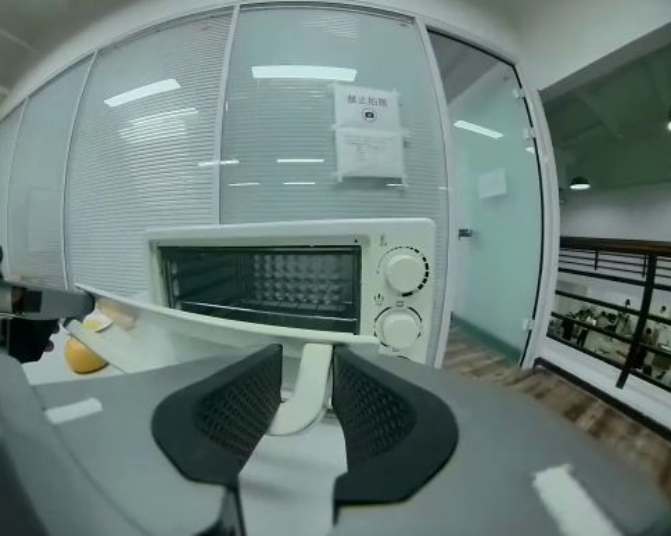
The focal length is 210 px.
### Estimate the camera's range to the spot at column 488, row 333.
169.3 cm.

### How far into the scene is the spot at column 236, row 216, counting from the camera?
79.7 cm.

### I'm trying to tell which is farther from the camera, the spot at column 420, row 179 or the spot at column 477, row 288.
The spot at column 477, row 288.

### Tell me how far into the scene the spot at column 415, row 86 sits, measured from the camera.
80.9 cm.

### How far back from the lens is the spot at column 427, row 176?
89.7 cm.

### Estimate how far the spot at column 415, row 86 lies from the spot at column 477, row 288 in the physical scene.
173.8 cm.

